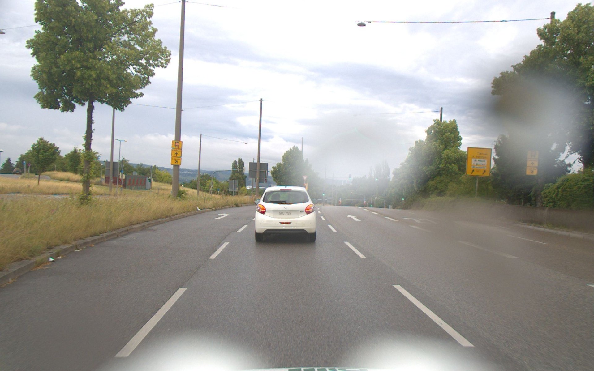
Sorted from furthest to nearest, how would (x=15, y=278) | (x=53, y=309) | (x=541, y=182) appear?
(x=541, y=182) > (x=15, y=278) > (x=53, y=309)

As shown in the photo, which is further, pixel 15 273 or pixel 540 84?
pixel 540 84

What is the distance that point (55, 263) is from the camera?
960 cm

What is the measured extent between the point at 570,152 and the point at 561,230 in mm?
7307

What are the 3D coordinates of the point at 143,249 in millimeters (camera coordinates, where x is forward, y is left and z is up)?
(11645, 3703, -1499)

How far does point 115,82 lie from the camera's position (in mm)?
16817

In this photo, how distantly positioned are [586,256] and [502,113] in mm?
14791

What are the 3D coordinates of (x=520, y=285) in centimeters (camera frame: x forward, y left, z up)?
(805, -352, -158)

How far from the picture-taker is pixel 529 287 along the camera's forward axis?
7902 mm

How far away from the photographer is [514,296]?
23.3 feet

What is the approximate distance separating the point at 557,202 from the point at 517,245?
470 inches

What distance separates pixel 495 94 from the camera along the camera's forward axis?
2620 cm

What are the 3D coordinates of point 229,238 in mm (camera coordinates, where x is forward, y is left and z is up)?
(14358, 2075, -1536)

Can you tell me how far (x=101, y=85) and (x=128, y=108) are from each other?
1.48 m

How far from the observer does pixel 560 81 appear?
25280 millimetres

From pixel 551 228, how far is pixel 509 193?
8952mm

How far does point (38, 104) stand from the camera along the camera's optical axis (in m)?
17.3

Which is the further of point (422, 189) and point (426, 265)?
point (422, 189)

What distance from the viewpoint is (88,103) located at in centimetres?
1927

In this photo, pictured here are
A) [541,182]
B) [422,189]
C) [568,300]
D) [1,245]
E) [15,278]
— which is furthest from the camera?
[422,189]

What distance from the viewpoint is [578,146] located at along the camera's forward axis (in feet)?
86.7

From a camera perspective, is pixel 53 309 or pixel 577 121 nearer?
pixel 53 309

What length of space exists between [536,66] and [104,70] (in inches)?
820
